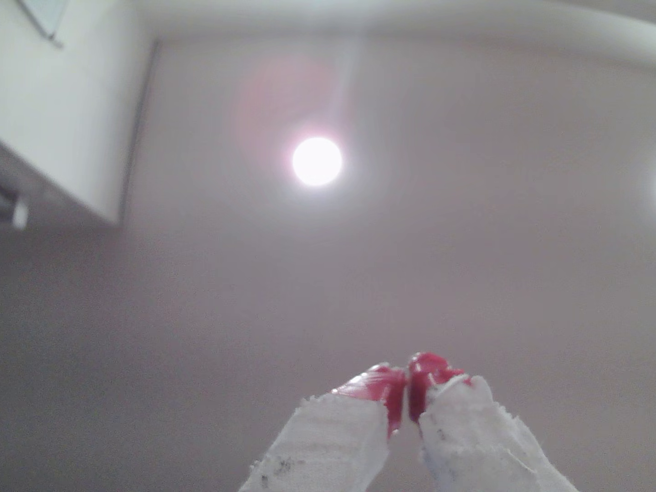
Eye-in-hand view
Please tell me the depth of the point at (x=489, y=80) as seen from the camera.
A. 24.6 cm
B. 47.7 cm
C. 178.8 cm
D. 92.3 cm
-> D
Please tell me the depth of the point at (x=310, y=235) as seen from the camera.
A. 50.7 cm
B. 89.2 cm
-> B
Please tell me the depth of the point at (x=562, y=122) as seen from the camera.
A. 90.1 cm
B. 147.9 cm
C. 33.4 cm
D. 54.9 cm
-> A
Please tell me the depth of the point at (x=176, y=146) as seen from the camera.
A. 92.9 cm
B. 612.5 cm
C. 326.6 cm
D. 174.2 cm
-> A
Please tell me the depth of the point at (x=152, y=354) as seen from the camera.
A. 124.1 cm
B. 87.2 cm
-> B
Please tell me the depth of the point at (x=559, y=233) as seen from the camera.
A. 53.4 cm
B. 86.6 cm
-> B
